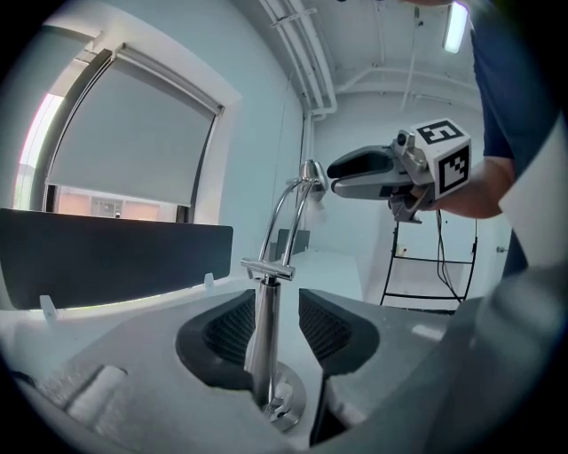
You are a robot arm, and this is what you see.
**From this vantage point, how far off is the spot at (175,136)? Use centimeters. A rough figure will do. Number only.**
50

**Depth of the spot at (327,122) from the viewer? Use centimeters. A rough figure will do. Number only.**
178

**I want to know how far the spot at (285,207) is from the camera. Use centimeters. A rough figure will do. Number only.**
132

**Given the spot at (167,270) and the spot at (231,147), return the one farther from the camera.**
spot at (231,147)

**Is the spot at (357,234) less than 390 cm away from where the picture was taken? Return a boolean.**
true

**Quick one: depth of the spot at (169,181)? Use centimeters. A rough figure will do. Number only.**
53

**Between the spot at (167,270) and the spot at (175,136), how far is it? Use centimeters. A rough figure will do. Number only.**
65

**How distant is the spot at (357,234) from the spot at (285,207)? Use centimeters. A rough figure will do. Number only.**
103

